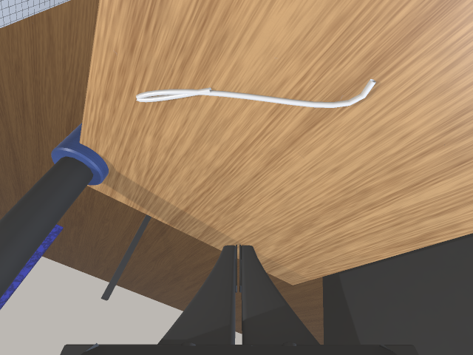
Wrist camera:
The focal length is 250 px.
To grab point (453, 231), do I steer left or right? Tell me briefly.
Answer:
Right for point (453, 231).
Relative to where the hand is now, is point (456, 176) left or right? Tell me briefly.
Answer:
Right.
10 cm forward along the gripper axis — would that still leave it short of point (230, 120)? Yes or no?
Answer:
yes
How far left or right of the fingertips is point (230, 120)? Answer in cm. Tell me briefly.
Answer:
Looks like 0.9 cm to the left.
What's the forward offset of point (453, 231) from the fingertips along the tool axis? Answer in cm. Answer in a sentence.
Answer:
I'd say 16.4 cm.
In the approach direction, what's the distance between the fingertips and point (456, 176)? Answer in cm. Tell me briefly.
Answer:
15.8 cm ahead.
